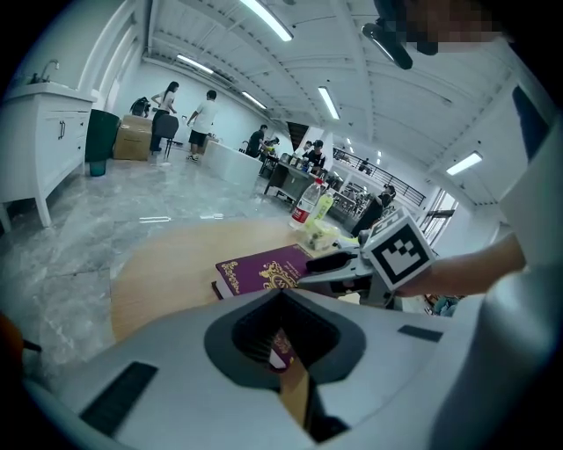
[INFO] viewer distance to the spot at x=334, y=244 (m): 0.590
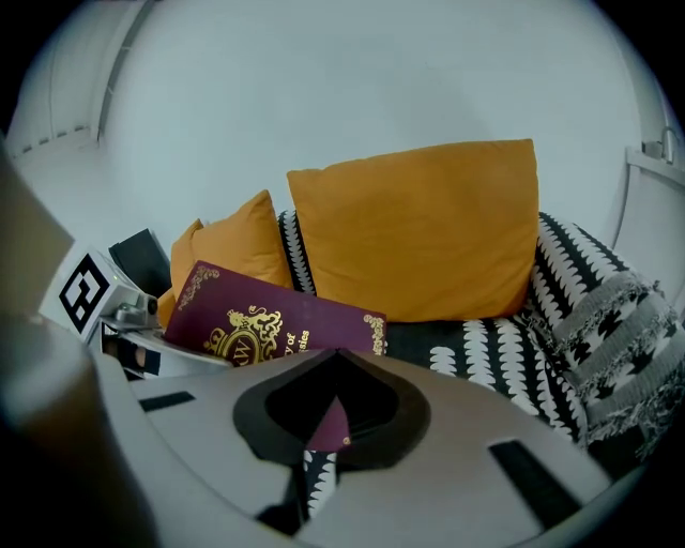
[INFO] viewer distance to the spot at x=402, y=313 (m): 0.316
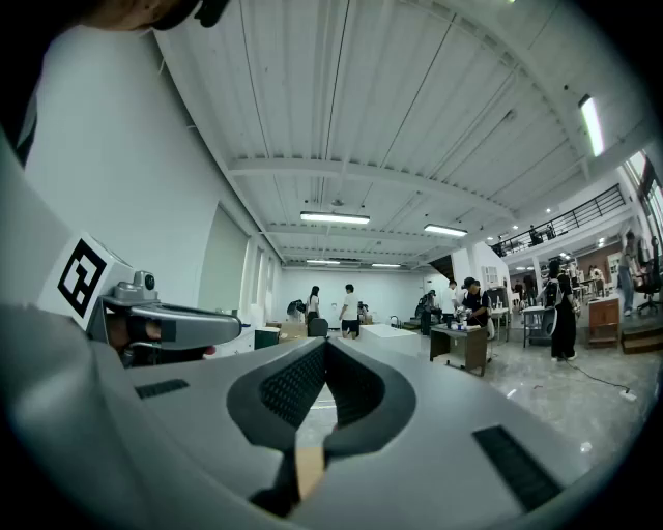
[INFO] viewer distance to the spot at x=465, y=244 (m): 3.541
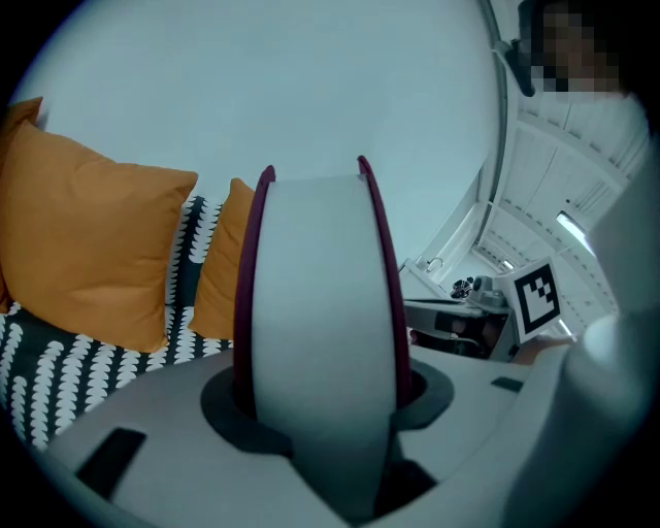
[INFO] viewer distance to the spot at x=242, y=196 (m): 0.266
